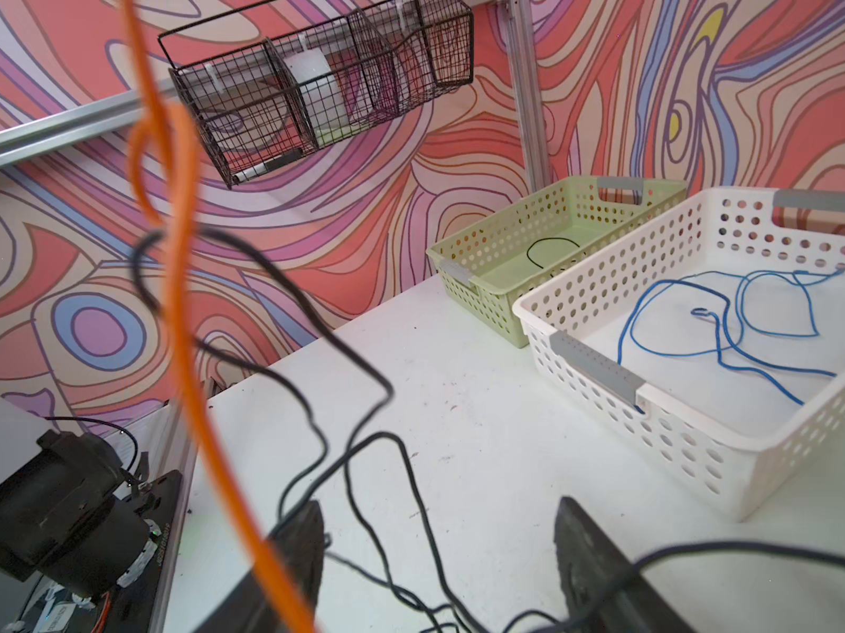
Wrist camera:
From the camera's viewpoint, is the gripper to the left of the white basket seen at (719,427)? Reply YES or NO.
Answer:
YES.
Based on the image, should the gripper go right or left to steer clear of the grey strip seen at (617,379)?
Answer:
Left.
